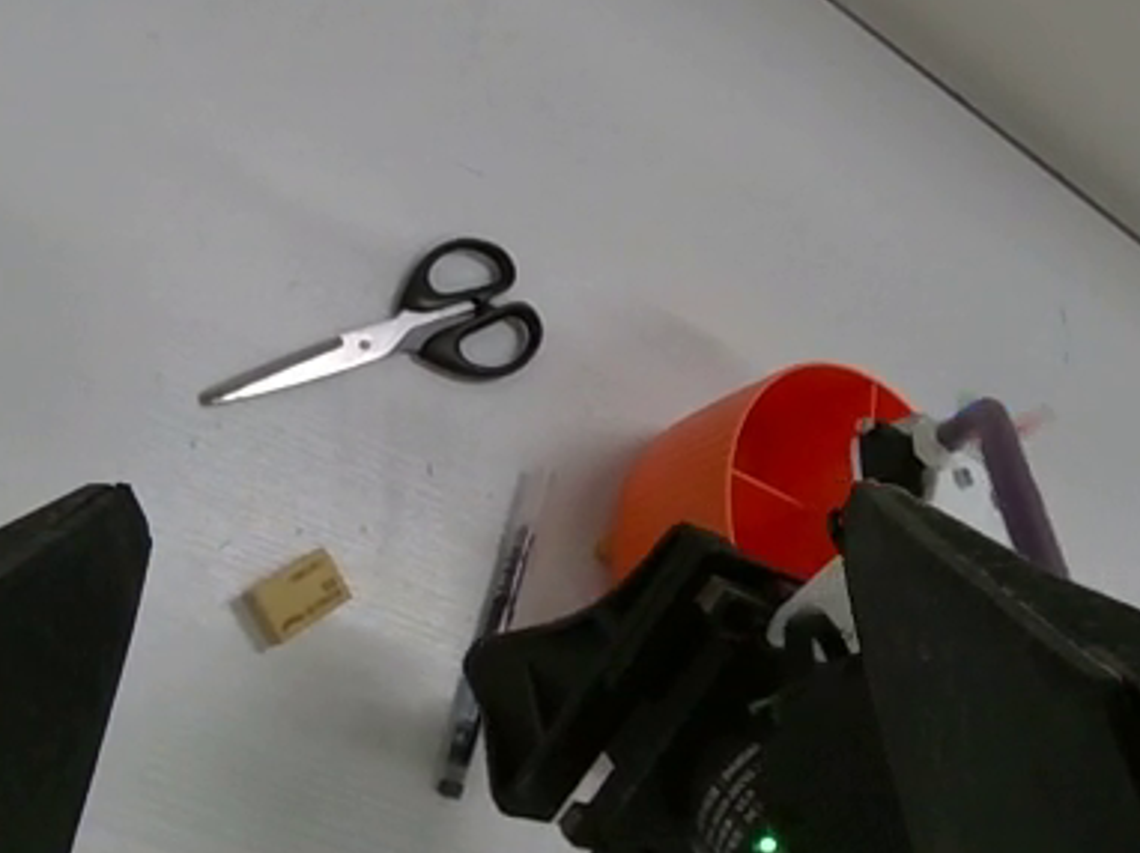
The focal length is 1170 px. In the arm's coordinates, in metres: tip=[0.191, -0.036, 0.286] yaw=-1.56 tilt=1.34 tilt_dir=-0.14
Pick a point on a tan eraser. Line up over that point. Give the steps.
Tan eraser: pixel (299, 595)
Going straight down, the gripper lands at: (44, 731)
Error right in the image ≈ 0.078 m
Error up in the image ≈ 0.051 m
Image right, in the arm's axes = (cos(yaw), sin(yaw)) = (cos(-1.56), sin(-1.56)) = (0.011, -1.000)
Image up, in the arm's axes = (-sin(yaw), cos(yaw)) = (1.000, 0.011)
Move = error right · image right + error up · image up = 0.078 · (0.011, -1.000) + 0.051 · (1.000, 0.011) = (0.052, -0.077) m
New position = tip + move = (0.191, -0.036) + (0.052, -0.077) = (0.243, -0.113) m
Distance to move = √(0.052² + (-0.077)²) = 0.093 m
Lined up to begin with (within 0.02 m)? 0.093 ≥ 0.02, so no
